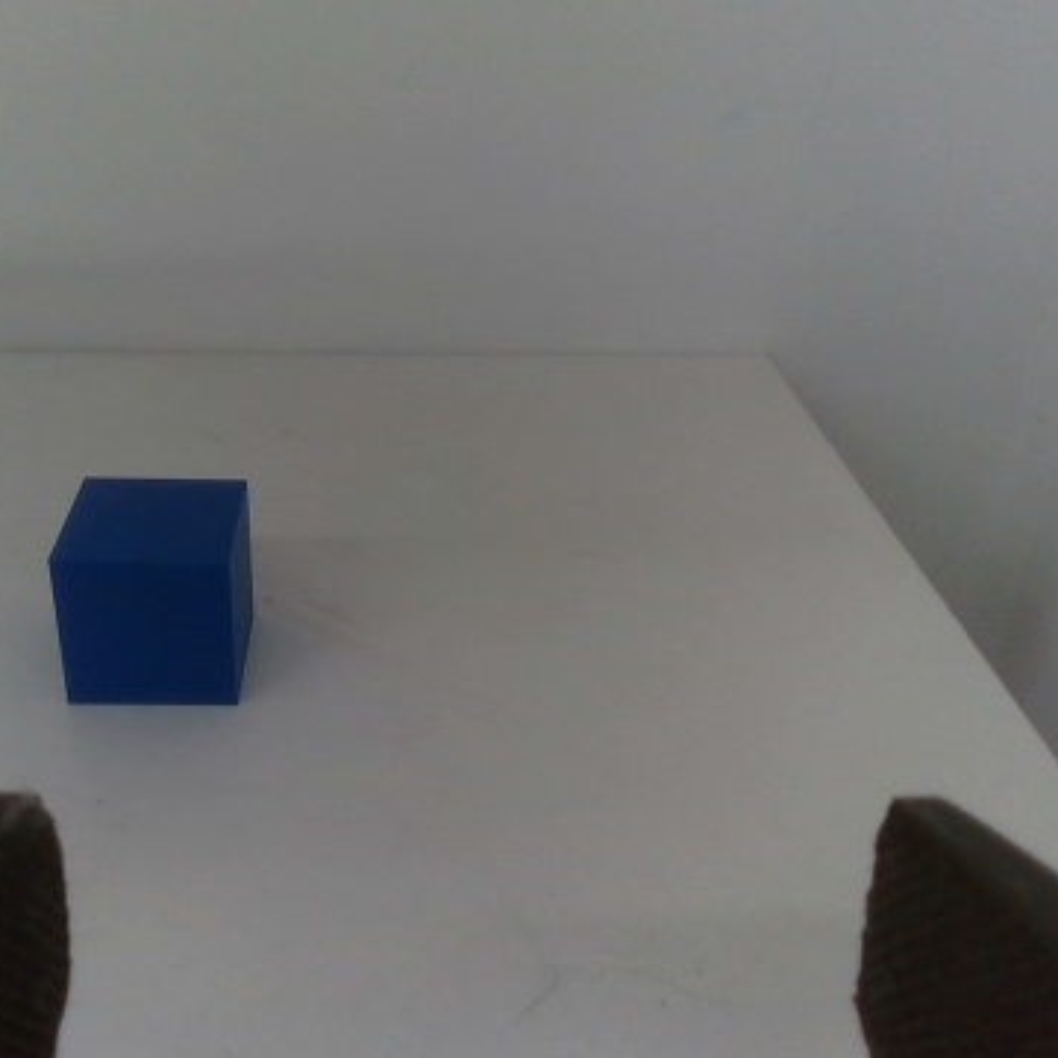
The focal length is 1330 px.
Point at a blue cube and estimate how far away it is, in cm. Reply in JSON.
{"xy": [157, 592], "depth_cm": 38.5}
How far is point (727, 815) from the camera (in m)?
0.369
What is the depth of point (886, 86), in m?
0.611
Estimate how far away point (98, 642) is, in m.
0.395
